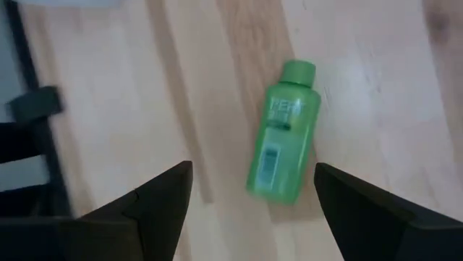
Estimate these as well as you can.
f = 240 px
Give the lateral move that would center the gripper on the green bottle. Answer in millimetres. Format: JSON Count right as positive.
=> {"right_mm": 22}
How far forward, along the gripper's axis, is the green bottle from the tips of the jaws? Answer in millimetres. Format: JSON
=> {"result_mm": 50}
